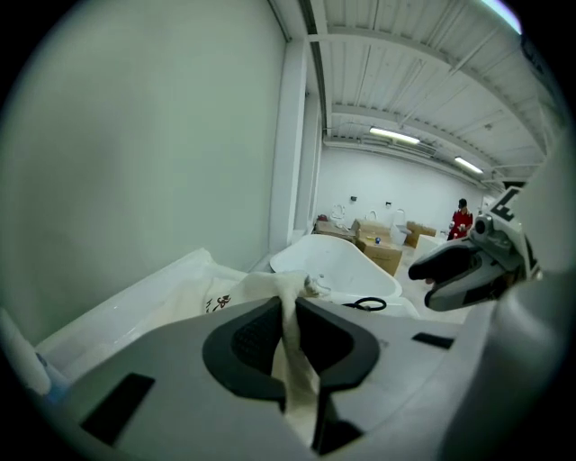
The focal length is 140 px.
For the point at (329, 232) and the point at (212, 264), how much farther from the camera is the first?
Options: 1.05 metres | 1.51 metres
1.51 metres
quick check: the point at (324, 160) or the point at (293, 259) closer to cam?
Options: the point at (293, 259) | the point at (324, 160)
the point at (293, 259)
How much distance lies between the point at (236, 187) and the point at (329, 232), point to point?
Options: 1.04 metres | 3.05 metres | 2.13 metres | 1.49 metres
1.49 metres
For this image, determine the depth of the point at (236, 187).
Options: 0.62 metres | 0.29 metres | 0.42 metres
0.62 metres
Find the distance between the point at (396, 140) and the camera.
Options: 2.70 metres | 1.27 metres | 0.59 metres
2.70 metres
